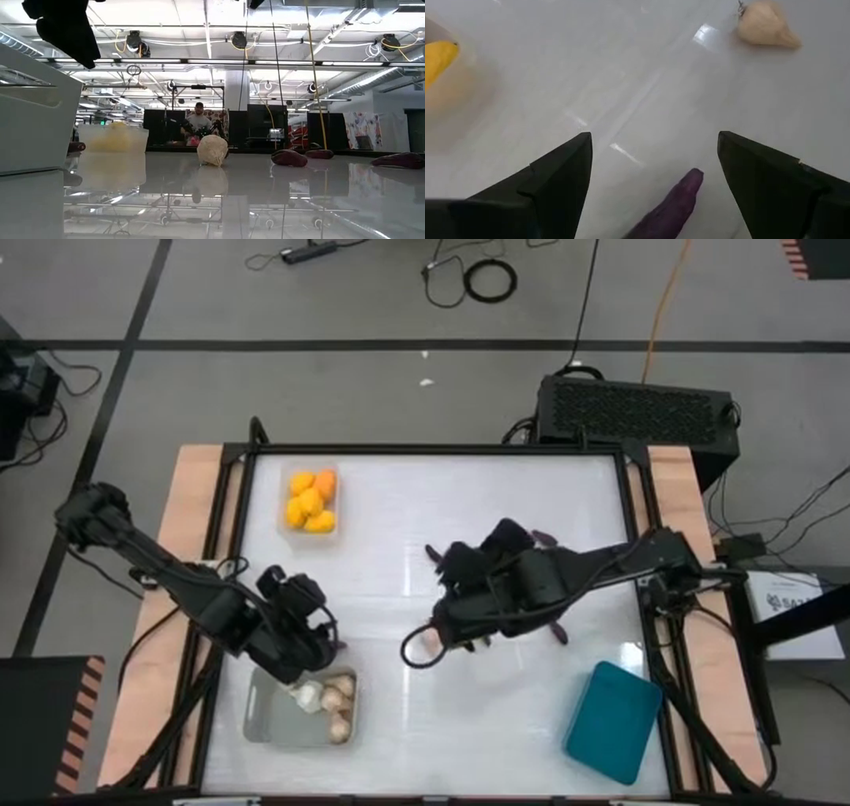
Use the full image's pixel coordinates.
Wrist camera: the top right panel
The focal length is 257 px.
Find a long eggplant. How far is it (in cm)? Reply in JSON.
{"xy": [669, 209], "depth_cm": 21.1}
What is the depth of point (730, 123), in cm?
25.2
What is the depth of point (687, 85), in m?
0.27
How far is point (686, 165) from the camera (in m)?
0.24
